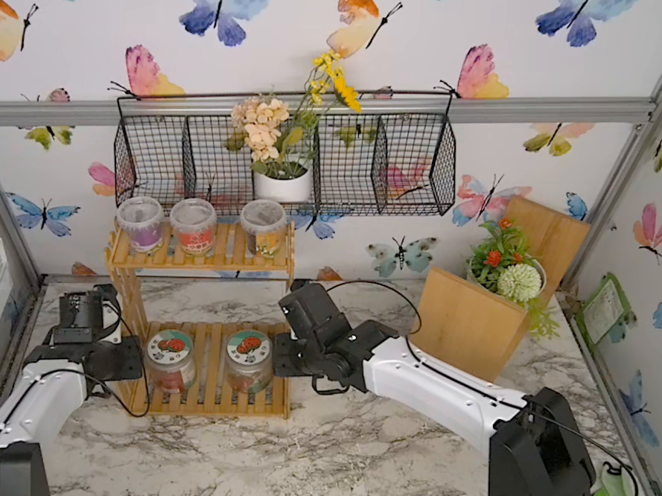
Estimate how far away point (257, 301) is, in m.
1.193
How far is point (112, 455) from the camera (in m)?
0.972
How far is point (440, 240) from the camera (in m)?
1.180
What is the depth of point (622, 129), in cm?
100.5
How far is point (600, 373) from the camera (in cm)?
113.4
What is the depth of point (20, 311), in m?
1.233
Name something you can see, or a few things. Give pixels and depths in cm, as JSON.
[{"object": "small green framed sign", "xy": [609, 304], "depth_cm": 112.1}, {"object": "white pot with flowers", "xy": [277, 133], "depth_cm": 83.7}, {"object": "red green potted plant", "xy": [503, 265], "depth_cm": 93.9}]
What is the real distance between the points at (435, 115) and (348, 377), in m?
0.527
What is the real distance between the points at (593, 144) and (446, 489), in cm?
67.5
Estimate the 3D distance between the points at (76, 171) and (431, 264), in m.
0.752
